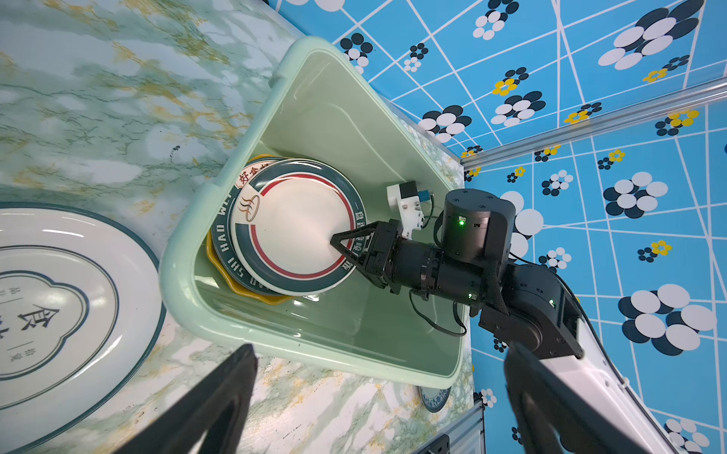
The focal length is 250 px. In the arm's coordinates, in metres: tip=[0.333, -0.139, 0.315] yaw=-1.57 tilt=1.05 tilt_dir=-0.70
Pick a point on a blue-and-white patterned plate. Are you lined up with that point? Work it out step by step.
Blue-and-white patterned plate: pixel (81, 308)
Going straight down, the gripper lands at: (251, 327)
Gap right in the picture ≈ -0.073 m
Gap up in the picture ≈ 0.006 m
Picture right, in the arm's axes = (cos(yaw), sin(yaw)) = (cos(-1.57), sin(-1.57)) = (0.001, -1.000)
Picture up, in the arm's axes = (-sin(yaw), cos(yaw)) = (1.000, 0.001)
Move = gap right × picture right + gap up × picture up = -0.073 × (0.001, -1.000) + 0.006 × (1.000, 0.001) = (0.006, 0.073) m
New position = tip + move = (0.333, -0.139) + (0.006, 0.073) = (0.339, -0.066) m
Distance to move = √(0.006² + 0.073²) = 0.073 m
Lined up (within 0.02 m)? 0.073 ≥ 0.02, so no
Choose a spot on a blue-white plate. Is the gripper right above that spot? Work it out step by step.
Blue-white plate: pixel (299, 202)
Going straight down, the gripper lands at: (251, 327)
Gap right in the picture ≈ 0.107 m
Gap up in the picture ≈ 0.131 m
Picture right, in the arm's axes = (cos(yaw), sin(yaw)) = (cos(-1.57), sin(-1.57)) = (0.001, -1.000)
Picture up, in the arm's axes = (-sin(yaw), cos(yaw)) = (1.000, 0.001)
Move = gap right × picture right + gap up × picture up = 0.107 × (0.001, -1.000) + 0.131 × (1.000, 0.001) = (0.131, -0.107) m
New position = tip + move = (0.333, -0.139) + (0.131, -0.107) = (0.464, -0.246) m
Distance to move = √(0.131² + (-0.107)²) = 0.169 m
Lined up (within 0.02 m)? 0.169 ≥ 0.02, so no
